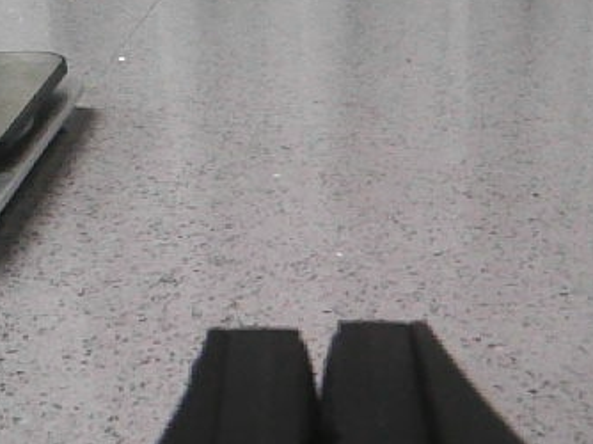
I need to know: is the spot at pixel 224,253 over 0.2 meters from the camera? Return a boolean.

True

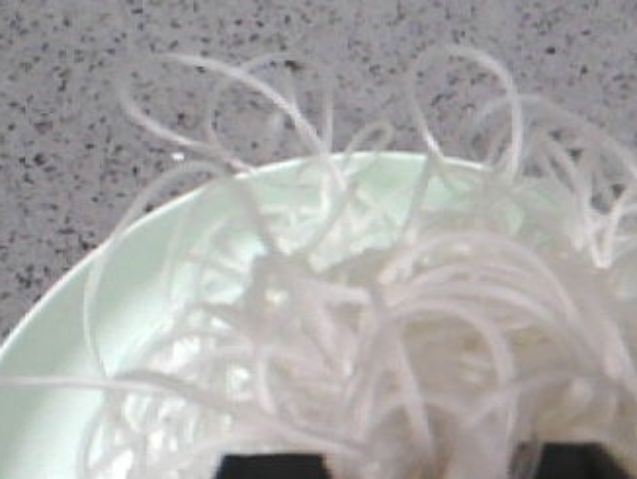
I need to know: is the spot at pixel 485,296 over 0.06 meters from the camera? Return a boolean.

True

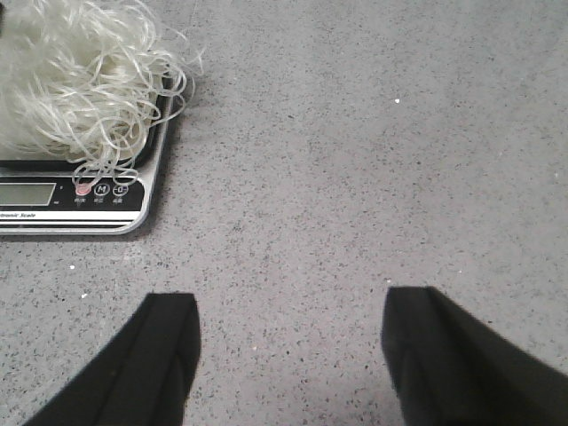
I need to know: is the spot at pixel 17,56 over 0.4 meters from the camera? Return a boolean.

False

